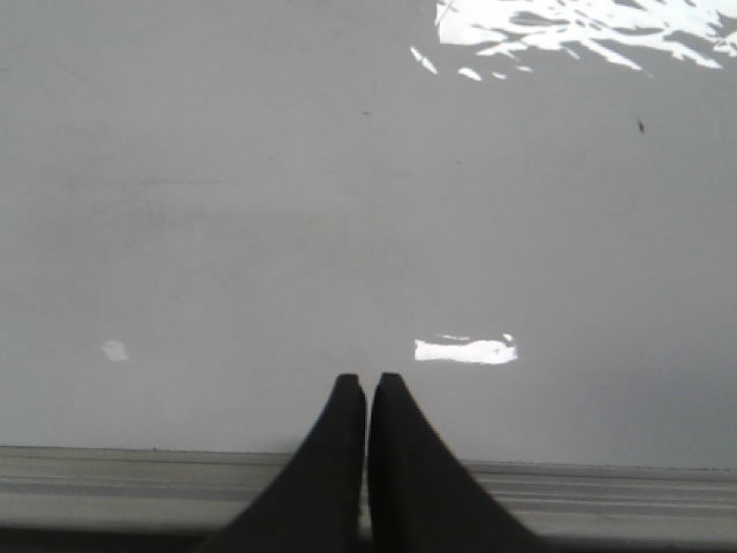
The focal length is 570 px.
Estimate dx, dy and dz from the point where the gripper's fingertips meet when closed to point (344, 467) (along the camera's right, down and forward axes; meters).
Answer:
(-0.003, -0.004, -0.038)

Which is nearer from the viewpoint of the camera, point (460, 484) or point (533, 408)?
point (460, 484)

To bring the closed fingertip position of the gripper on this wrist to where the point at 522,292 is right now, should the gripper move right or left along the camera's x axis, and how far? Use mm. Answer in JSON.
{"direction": "right", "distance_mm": 42}

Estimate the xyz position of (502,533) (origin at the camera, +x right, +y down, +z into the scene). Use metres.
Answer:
(0.015, 0.031, 0.064)

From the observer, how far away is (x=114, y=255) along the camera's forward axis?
15.7cm

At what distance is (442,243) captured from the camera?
0.157m

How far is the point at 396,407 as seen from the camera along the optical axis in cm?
9.7

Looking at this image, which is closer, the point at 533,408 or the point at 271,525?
the point at 271,525

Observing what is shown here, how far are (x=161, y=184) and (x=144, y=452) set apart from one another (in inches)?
2.78

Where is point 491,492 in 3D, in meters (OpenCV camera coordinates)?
(0.030, 0.060, 0.143)

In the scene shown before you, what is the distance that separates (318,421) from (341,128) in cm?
9.3

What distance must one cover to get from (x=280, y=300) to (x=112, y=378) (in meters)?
0.049

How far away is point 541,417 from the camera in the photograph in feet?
0.491

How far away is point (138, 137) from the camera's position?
0.159 meters

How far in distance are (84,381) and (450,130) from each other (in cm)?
12.1

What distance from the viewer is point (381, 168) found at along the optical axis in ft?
0.522

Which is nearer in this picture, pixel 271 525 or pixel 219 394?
pixel 271 525

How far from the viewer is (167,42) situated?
0.161m

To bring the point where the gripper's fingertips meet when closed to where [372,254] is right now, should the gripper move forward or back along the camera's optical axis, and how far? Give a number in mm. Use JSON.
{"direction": "forward", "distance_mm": 41}

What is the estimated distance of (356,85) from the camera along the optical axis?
0.528 ft

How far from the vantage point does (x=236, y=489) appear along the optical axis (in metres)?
0.140

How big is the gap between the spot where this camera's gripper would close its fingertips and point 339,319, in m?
0.042

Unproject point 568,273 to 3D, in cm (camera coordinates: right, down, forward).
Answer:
(5.4, 0.6, 15.6)

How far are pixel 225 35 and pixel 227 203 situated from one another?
0.048 metres

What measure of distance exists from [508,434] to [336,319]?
54 mm
